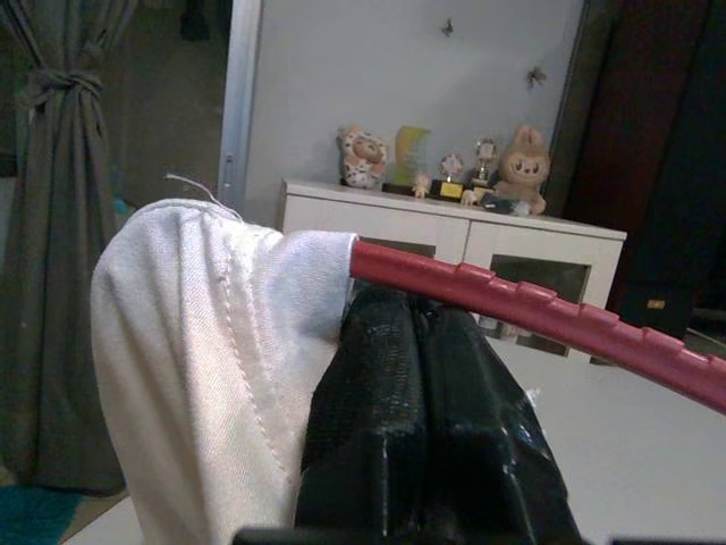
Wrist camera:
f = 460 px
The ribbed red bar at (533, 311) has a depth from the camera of 8.0 cm.
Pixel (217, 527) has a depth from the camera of 7.3 cm.
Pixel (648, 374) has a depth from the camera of 8.2 cm.
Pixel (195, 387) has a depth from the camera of 8.4 cm.
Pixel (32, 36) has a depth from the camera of 90.6 cm.
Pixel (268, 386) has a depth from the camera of 8.5 cm.
